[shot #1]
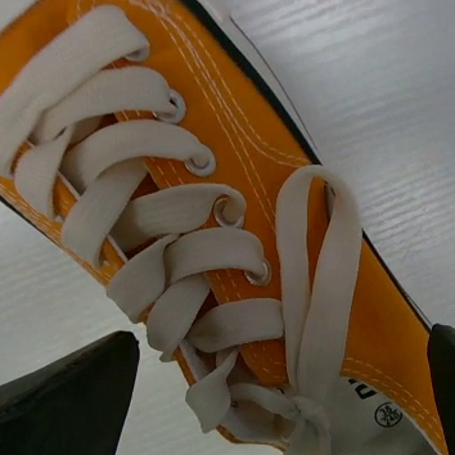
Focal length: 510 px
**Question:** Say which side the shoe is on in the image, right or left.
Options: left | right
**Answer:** left

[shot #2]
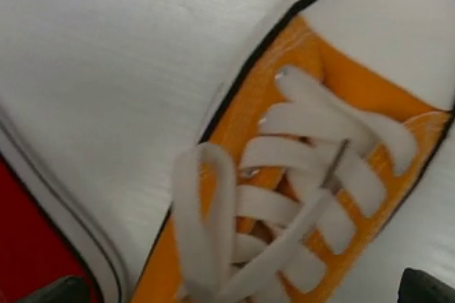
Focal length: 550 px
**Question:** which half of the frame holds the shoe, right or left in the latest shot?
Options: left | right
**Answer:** right

